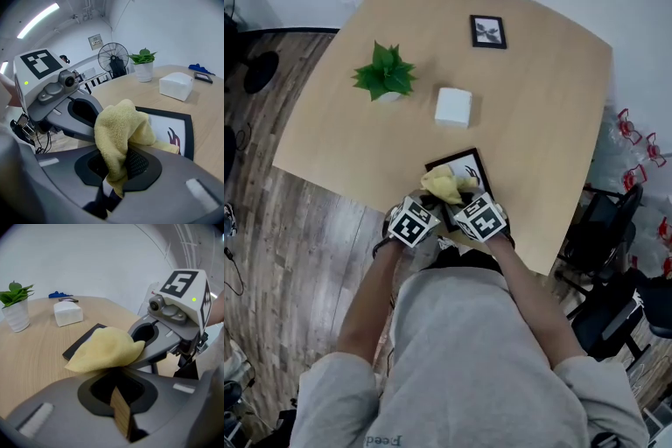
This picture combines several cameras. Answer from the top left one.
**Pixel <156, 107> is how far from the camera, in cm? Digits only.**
15.7

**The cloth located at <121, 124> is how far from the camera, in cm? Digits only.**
7.9

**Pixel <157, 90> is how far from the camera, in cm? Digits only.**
21.3

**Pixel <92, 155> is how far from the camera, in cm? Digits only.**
6.3

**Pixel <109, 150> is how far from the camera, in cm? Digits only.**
7.0

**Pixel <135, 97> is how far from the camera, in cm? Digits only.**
22.8

